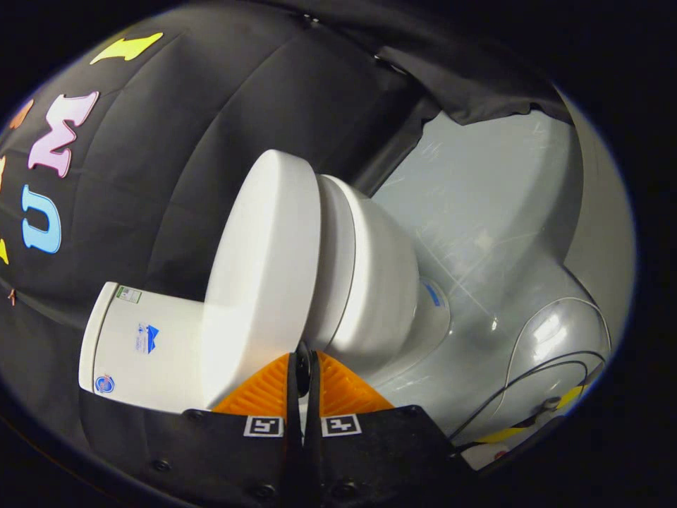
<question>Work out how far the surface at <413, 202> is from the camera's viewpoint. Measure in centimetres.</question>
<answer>It's roughly 65.0 centimetres from the lens.</answer>
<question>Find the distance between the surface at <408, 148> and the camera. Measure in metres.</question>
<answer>0.703 metres or so.</answer>
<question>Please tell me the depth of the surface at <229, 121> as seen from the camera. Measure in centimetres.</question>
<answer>I'd say 46.4 centimetres.</answer>
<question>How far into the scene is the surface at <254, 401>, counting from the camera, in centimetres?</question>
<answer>The depth is 7.9 centimetres.</answer>
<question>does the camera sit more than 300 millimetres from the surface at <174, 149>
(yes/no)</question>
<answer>yes</answer>
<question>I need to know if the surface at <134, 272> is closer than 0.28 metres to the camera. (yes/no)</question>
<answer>no</answer>
